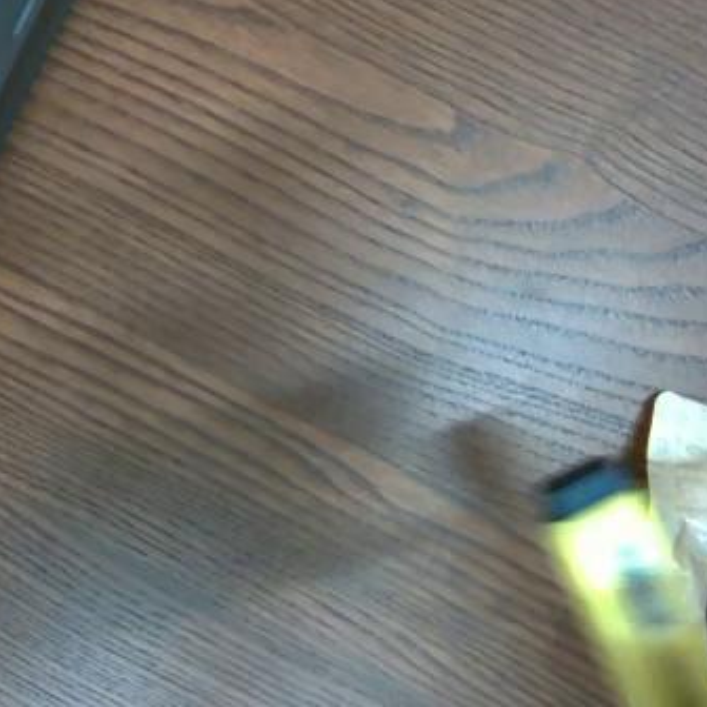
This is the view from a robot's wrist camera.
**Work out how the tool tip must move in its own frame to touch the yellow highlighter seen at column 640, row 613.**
Go 11.5 cm right, 12.4 cm down and 10.1 cm forward.

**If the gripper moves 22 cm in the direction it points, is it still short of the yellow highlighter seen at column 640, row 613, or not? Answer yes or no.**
no

